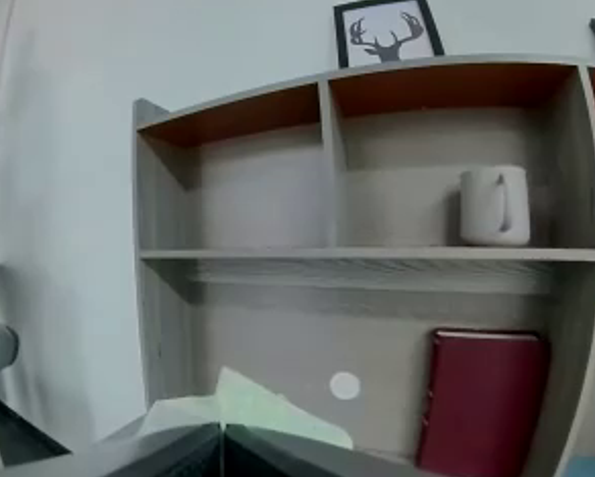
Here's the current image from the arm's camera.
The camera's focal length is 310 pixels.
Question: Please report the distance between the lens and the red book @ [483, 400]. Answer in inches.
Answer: 15.0 inches

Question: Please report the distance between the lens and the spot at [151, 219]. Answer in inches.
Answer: 18.9 inches

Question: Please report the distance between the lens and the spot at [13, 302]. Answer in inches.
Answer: 31.7 inches

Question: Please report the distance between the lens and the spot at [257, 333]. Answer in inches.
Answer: 20.7 inches

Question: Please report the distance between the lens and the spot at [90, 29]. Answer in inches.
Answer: 27.1 inches

